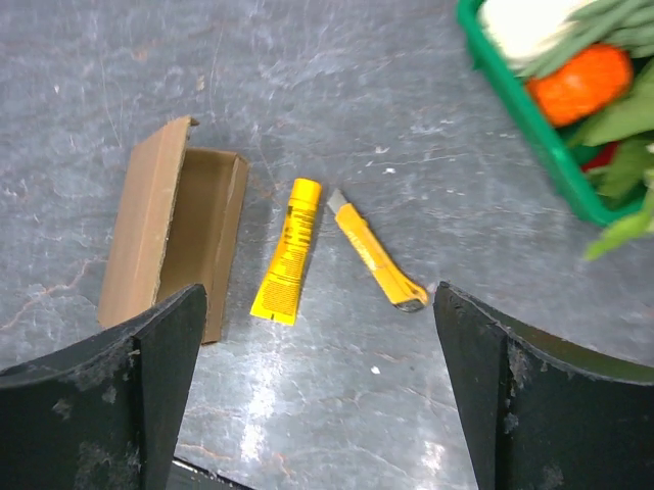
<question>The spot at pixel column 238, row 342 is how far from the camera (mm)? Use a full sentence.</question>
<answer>From the lens, the spot at pixel column 238, row 342 is about 424 mm away.</answer>
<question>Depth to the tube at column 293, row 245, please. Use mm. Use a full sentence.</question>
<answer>The tube at column 293, row 245 appears at a camera distance of 400 mm.</answer>
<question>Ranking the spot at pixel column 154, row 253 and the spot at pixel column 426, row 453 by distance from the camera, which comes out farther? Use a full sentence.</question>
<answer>Given the spot at pixel column 154, row 253 and the spot at pixel column 426, row 453, the farther one from the lens is the spot at pixel column 426, row 453.</answer>
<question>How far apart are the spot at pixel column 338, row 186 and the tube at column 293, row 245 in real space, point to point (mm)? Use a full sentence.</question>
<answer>Going straight from the spot at pixel column 338, row 186 to the tube at column 293, row 245 covers 82 mm.</answer>
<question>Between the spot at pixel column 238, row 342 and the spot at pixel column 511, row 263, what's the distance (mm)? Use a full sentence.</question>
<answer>distance from the spot at pixel column 238, row 342 to the spot at pixel column 511, row 263 is roughly 287 mm</answer>
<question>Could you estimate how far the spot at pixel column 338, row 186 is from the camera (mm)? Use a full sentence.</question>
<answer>As far as I can tell, the spot at pixel column 338, row 186 is 425 mm from the camera.</answer>
